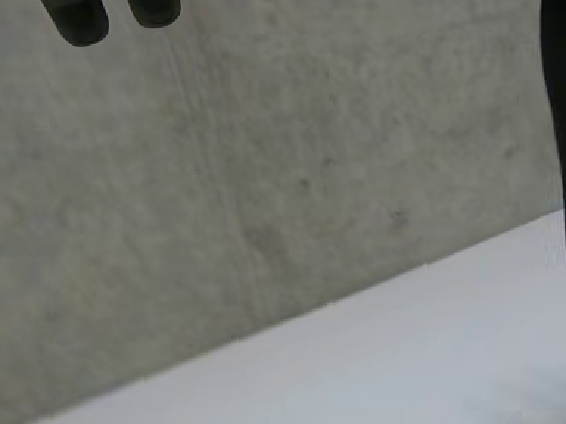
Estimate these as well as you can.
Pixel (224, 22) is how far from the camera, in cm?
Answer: 66.0 cm, roughly.
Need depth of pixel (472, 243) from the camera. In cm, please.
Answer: Pixel (472, 243) sits about 78.5 cm away.
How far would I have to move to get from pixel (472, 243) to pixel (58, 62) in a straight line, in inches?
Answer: Approximately 22.0 in.
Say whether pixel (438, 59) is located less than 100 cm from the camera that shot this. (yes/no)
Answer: yes
